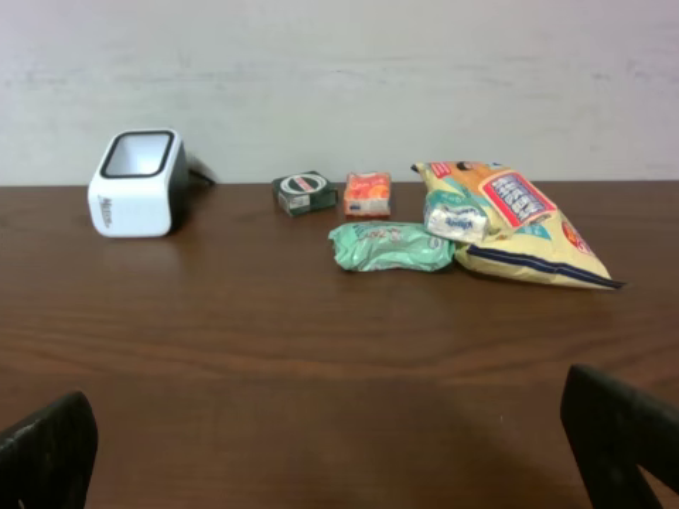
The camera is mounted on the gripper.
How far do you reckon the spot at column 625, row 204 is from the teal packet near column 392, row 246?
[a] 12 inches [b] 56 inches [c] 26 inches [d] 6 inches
[a]
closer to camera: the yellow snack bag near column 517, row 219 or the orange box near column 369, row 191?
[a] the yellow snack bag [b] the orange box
[a]
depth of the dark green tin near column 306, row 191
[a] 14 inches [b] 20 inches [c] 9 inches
[b]
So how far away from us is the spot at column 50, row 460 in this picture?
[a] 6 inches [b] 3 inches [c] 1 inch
[b]
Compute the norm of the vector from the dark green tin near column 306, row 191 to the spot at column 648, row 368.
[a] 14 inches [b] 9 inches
[a]
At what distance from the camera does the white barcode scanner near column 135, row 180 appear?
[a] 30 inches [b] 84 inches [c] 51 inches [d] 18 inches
[d]
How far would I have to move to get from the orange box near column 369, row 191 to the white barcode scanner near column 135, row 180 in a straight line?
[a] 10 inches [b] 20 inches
[a]
